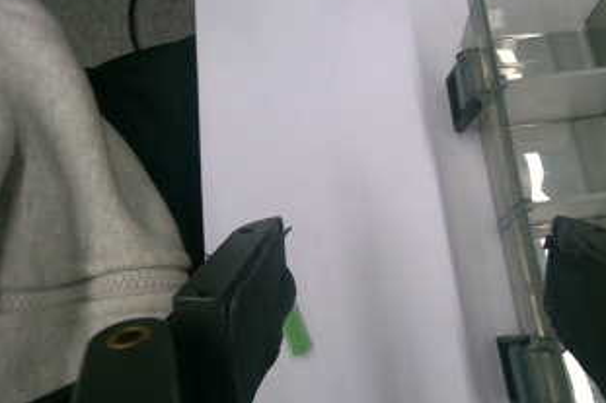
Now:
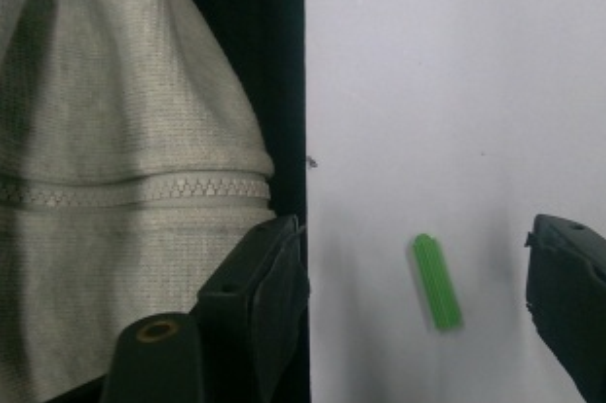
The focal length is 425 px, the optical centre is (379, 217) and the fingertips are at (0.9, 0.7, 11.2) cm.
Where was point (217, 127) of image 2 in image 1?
[145, 237]
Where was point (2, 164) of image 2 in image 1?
out of view
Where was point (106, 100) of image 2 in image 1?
[61, 225]
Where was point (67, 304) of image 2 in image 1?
[28, 379]
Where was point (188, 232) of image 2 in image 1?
[124, 314]
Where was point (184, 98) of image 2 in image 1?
[121, 220]
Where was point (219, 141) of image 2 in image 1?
[147, 247]
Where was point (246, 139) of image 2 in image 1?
[168, 243]
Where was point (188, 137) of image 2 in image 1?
[124, 246]
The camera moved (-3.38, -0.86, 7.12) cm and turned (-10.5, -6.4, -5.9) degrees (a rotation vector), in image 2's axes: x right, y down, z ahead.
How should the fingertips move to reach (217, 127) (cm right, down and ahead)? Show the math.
Match in image 1: (145, 237)
Lens distortion: small
Without the rotation = (145, 237) rotated by (10.5, 6.4, 5.9) degrees = (204, 139)
Parallax in x = 204 - 217 = -13 px
Pixels from centre = 204 - 379 = -175 px
Depth = (focal length · move right - pixels from centre · move ahead) / parallax = (425 · (-3.38) - (-175) · 7.12) / (-13) = (-1436.5 - (-1246)) / (-13) = -190.5 / (-13) = 14.7 cm
Right of the camera = (x - centre x) · depth / focal length = (217 - 379) · 14.7 / 425 = -5.6 cm
Down from the camera = (y - centre y) · depth / focal length = (127 - 217) · 14.7 / 425 = -3.1 cm
Offset = (right, down, depth) - fingertips = (-5.6, -3.1, 14.7) - (0.9, 0.7, 11.2) = (-6.5, -3.8, 3.5) cm
Between the fingers? no
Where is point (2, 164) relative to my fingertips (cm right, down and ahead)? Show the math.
Match in image 1: out of view, so can't triangulate
Depth by eye ≈ 13.8 cm
Right of the camera ≈ -12.4 cm
Down from the camera ≈ -1.8 cm
Offset = (right, down, depth) - fingertips = (-12.4, -1.8, 13.8) - (0.9, 0.7, 11.2) = (-13.3, -2.5, 2.6) cm
Between the fingers? no
